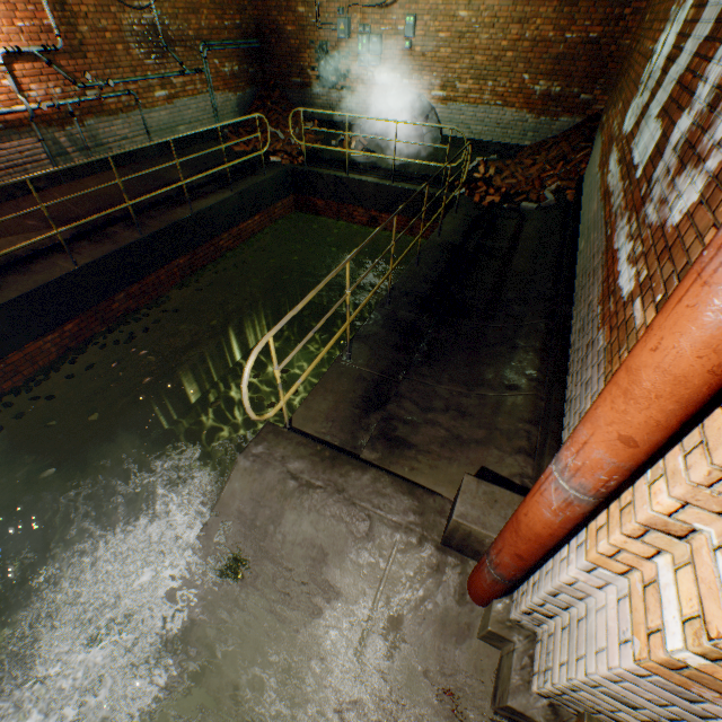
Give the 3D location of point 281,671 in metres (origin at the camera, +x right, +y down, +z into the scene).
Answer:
(-0.51, 1.99, 2.31)

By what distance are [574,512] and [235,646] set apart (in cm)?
234

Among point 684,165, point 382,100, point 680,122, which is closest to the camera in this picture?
point 684,165

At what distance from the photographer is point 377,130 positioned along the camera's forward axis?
1027 cm

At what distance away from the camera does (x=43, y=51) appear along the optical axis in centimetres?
621

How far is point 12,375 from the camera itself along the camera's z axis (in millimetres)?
5426

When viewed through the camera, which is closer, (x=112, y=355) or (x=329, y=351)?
(x=112, y=355)

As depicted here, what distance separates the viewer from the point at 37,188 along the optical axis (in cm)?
672

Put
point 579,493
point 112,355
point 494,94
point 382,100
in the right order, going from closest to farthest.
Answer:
point 579,493 < point 112,355 < point 494,94 < point 382,100

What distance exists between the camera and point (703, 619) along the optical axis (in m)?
1.02

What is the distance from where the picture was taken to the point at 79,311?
5945 millimetres

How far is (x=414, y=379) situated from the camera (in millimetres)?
3955

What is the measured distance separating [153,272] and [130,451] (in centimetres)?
394

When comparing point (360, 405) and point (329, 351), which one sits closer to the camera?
point (360, 405)

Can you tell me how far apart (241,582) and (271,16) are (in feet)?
43.0

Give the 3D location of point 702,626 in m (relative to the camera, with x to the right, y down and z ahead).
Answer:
(0.96, 0.75, 1.02)

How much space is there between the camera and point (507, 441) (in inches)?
121

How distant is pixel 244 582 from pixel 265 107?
40.5ft

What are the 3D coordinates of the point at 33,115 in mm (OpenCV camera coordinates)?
(-5688, -4259, 6266)

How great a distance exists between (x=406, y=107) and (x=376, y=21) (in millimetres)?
1944

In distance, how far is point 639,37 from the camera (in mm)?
6121

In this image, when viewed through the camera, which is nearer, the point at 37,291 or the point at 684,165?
the point at 684,165

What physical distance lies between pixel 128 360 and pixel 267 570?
612 centimetres
